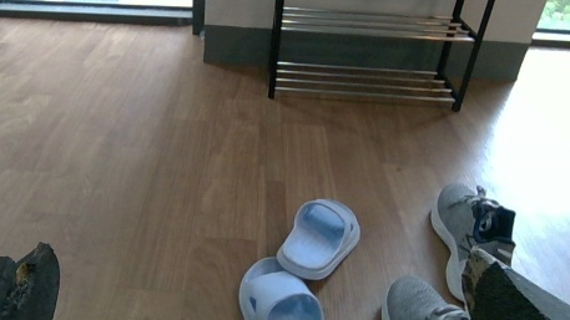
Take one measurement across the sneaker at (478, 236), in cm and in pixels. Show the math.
Real span ≈ 9.5 cm
Opposite edges: (447, 245), (511, 228)
Span in pixels = √((511 − 447)² + (245 − 228)²) = 66 px
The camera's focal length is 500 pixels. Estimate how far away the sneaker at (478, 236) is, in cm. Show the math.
Distance from the camera = focal length × real span / span in pixels = 500 × 9.5 / 66 = 72.0 cm
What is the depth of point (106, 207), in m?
0.90
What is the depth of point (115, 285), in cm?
74.7
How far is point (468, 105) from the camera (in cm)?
124.5
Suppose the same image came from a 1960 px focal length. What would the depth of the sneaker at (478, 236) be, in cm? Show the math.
Distance from the camera = focal length × real span / span in pixels = 1960 × 9.5 / 66 = 282.1 cm
